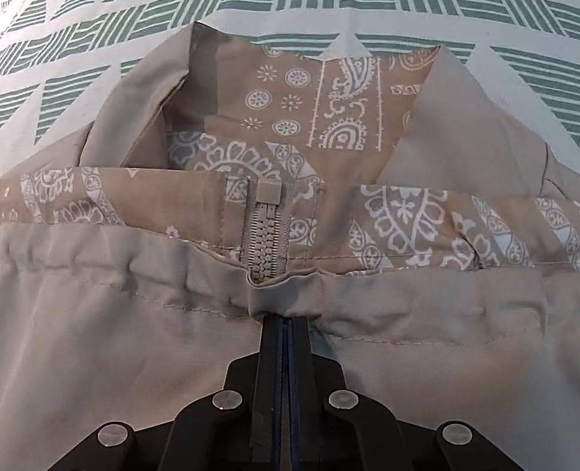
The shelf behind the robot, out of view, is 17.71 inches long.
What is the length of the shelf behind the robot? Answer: The shelf behind the robot is 17.71 inches long.
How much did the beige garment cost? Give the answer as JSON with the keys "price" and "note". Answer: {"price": null, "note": "The photo doesn't show what the garment cost, so I can't tell."}
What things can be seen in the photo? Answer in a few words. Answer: Beige garment with paisley lining, zipper, green-and-white patterned cloth, black gripper
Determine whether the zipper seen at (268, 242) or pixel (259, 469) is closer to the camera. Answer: Pixel (259, 469)
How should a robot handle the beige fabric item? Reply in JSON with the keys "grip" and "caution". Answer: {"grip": "Pinch a fold of the fabric gently but firmly", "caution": "Move slowly and avoid snagging or pulling hard on the zipper"}
